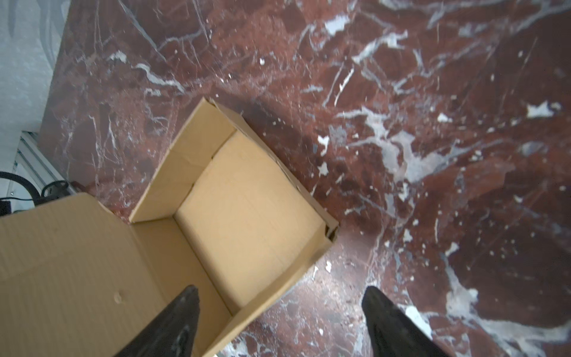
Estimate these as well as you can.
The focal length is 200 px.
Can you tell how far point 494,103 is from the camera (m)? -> around 0.139 m
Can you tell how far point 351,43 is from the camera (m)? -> around 0.178 m
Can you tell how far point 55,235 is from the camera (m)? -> around 0.174 m
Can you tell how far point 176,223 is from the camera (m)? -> around 0.257 m
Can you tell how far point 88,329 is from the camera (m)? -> around 0.154 m
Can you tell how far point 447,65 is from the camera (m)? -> around 0.150 m
